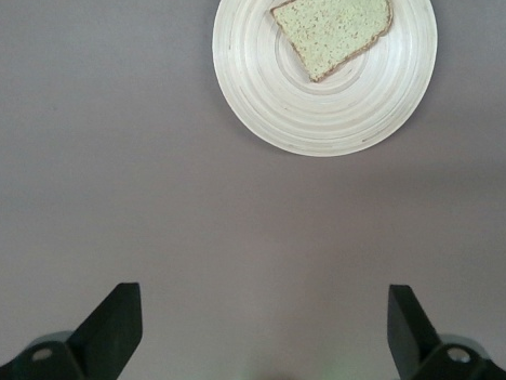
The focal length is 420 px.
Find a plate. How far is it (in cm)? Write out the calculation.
Location: (342, 114)
Edge pixels: (213, 42), (436, 42)
Size in pixels = 436 - 213 = 223 px
Physical size ~ 29.9 cm
Distance = focal length * physical size / size in pixels = 420 * 29.9 / 223 = 56.3 cm
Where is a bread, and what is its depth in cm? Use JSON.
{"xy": [342, 13], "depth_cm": 55.9}
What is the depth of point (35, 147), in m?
0.65
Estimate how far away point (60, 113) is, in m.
0.64
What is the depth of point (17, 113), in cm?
63.8
